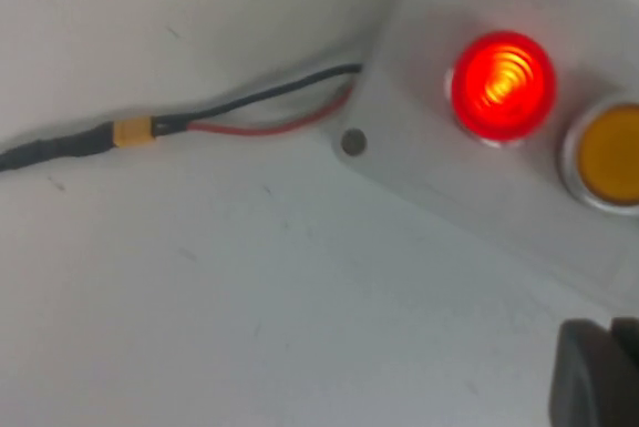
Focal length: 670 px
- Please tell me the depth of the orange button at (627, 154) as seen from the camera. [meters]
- Roughly 0.184 meters.
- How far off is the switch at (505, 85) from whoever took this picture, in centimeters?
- 17.9 centimeters, roughly.
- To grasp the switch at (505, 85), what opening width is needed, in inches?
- It measures about 1.1 inches.
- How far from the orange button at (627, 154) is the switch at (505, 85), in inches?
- Somewhere around 1.5 inches.
